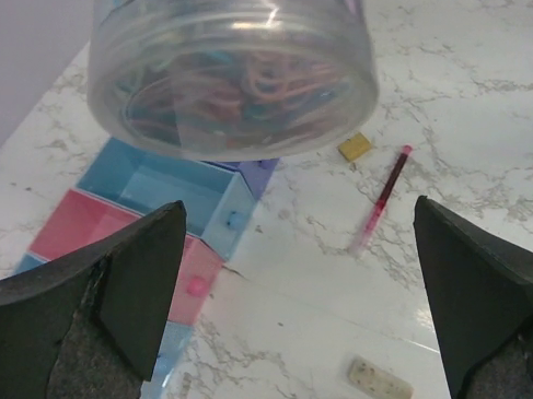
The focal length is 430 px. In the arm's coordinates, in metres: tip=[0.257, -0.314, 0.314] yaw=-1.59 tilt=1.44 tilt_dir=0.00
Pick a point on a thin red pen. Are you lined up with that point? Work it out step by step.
Thin red pen: pixel (358, 246)
Going straight down, the gripper lands at: (298, 211)
Gap right in the image ≈ 0.011 m
Gap up in the image ≈ 0.095 m, ignoring height (the point only appears below the landing spot because of the viewpoint)
Image right, in the arm's axes = (cos(yaw), sin(yaw)) = (cos(-1.59), sin(-1.59)) = (-0.019, -1.000)
Image up, in the arm's axes = (-sin(yaw), cos(yaw)) = (1.000, -0.019)
Move = gap right × image right + gap up × image up = 0.011 × (-0.019, -1.000) + 0.095 × (1.000, -0.019) = (0.095, -0.013) m
Goal = tip + move = (0.257, -0.314) + (0.095, -0.013) = (0.352, -0.327) m
Length of the move = √(0.095² + (-0.013)²) = 0.096 m
Lined up (within 0.02 m)? 0.096 ≥ 0.02, so no
